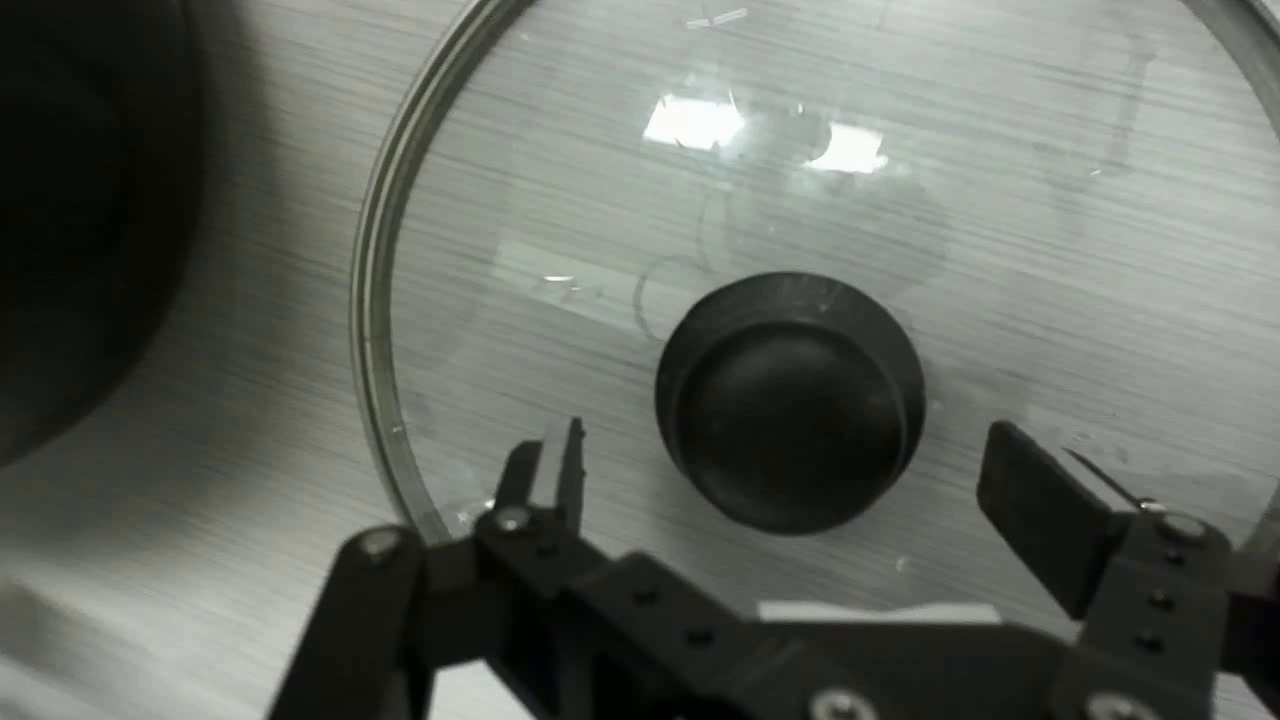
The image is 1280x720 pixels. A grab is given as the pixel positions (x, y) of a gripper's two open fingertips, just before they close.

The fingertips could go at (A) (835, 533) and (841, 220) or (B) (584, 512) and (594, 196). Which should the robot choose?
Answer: A

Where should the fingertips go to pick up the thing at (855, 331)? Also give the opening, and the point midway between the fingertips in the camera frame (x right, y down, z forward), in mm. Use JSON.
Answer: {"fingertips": [[623, 357], [950, 409]], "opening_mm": 77, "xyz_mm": [33, 5, 174]}

